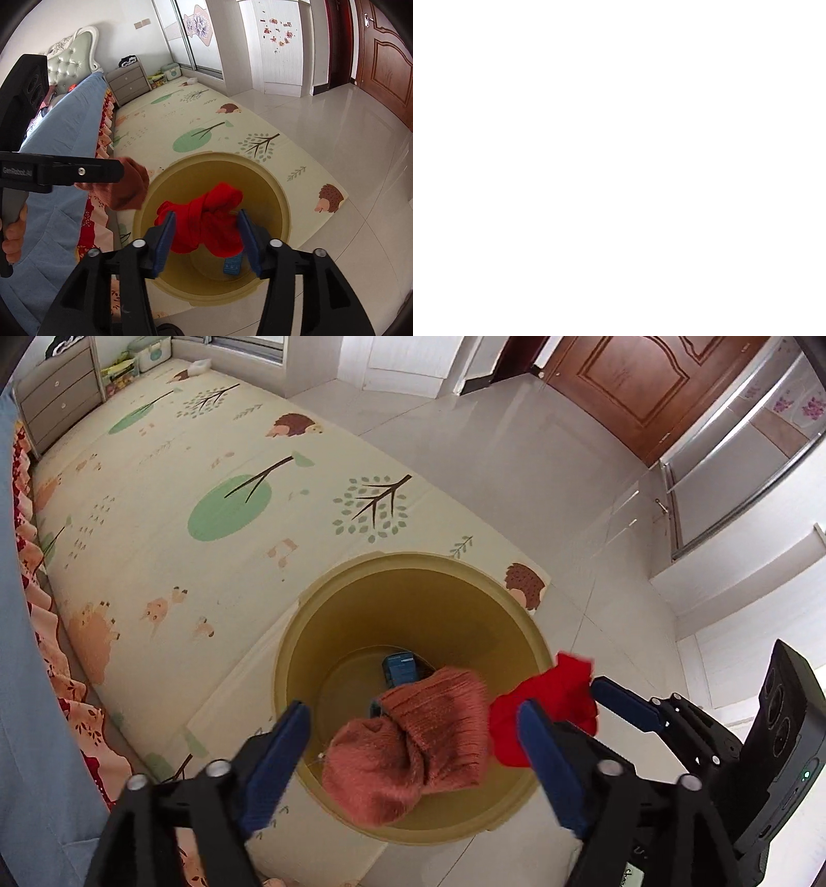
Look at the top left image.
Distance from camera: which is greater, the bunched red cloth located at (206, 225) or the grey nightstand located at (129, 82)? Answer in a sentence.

I think the grey nightstand.

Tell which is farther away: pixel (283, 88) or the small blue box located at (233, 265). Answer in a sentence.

It would be pixel (283, 88).

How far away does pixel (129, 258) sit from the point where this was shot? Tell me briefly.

0.065 metres.

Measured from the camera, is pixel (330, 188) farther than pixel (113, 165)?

yes

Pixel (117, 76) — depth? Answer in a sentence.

I'd estimate 1.249 metres.

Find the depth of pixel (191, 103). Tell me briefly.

1.073 metres.

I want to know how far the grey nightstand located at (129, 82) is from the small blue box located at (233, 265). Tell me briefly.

Estimated: 1.817 metres.

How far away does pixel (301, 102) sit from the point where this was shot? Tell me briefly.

Depth: 0.857 metres.

